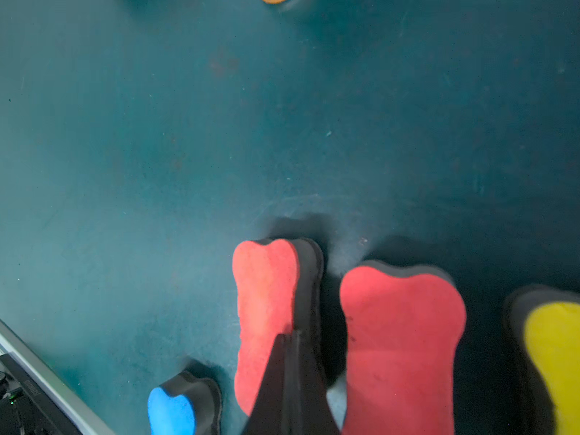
What distance separates the point at [292, 268] from the camera? No need to be exact.
9 centimeters
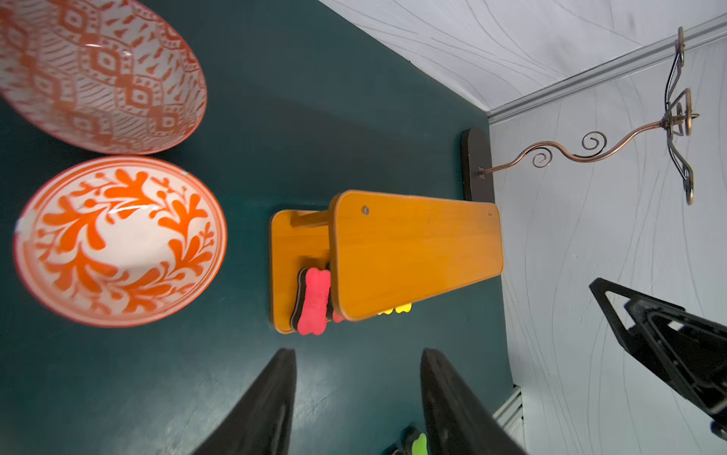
What distance separates the curly copper stand located at [476, 157] from the camera? No need to be exact.
62 centimeters
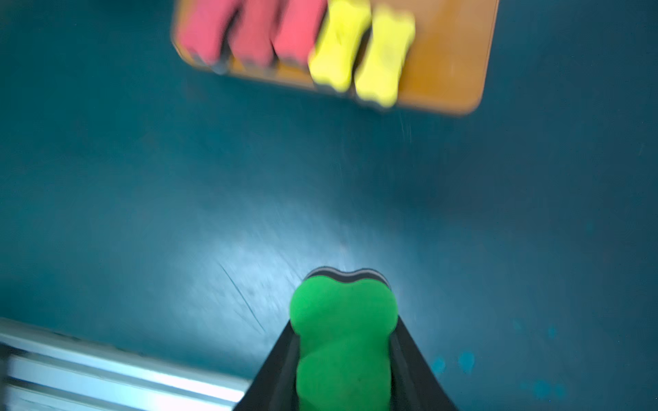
What distance separates the point at [250, 350] from the camera? No need to be exact.
23 centimeters
